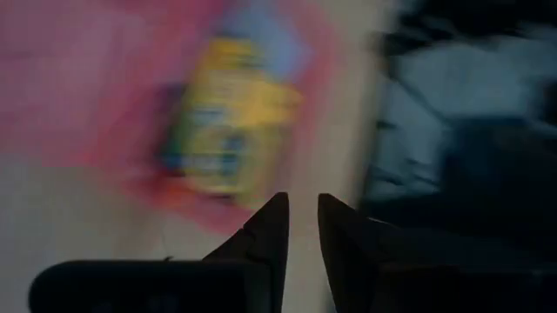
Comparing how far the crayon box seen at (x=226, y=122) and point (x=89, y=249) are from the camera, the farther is the crayon box seen at (x=226, y=122).
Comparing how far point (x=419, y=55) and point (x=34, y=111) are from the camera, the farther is point (x=419, y=55).
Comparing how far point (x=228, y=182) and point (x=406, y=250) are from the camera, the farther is point (x=228, y=182).
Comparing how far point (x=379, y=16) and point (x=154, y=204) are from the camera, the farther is point (x=379, y=16).
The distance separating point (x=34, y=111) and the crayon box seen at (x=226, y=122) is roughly 121 mm.
